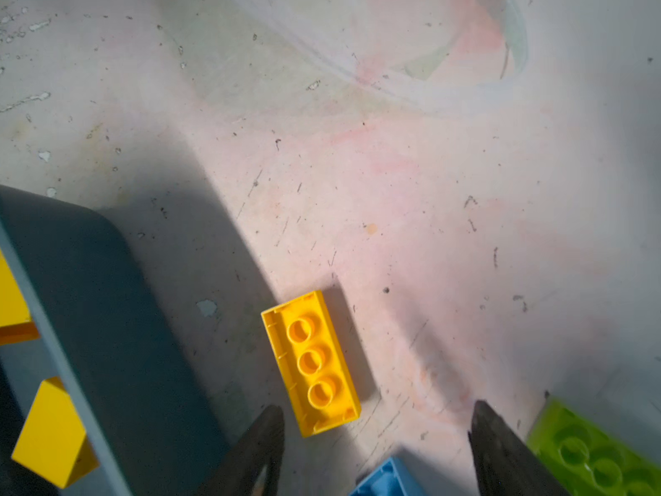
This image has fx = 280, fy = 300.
1. Say whether the yellow oblong brick @ (311, 362) is left of the gripper. True or false?
true
2. Which horizontal and vertical shift centers the end effector on the blue brick @ (387, 479)?
0.9 centimetres right; 7.1 centimetres down
3. Before grasping the green brick @ (594, 454), does the gripper need to go left? True or false?
false
4. Up-down offset from the TCP line to the green brick @ (594, 454), per the wrist camera?
4.9 centimetres down
5. Please estimate how far the green brick @ (594, 454) lies ahead of the gripper tips along its pointing axis.
1.6 centimetres
